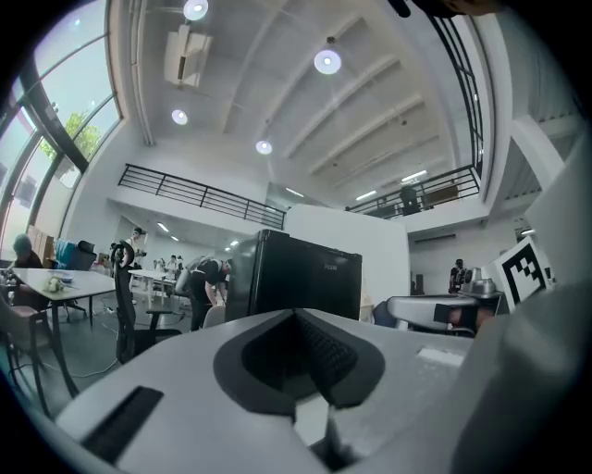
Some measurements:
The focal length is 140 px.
**Question:** Depth to the surface at (323, 189), please.
**Answer:** 633 cm

**Question:** how far away is the surface at (292, 269) from the camera in this shot
**Answer:** 34 cm

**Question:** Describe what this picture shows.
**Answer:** A fisheye view past a gripper shows a bright, high-ceilinged room with a dark boxy appliance in the middle, tables and chairs, several people in the background, and large windows on the left.

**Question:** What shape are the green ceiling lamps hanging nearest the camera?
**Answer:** They're round, but white rather than green.

**Question:** What's the range from the camera to the fridge at (291, 282)?
**Answer:** 33 cm

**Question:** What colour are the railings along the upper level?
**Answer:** The railings along the upper level are black.

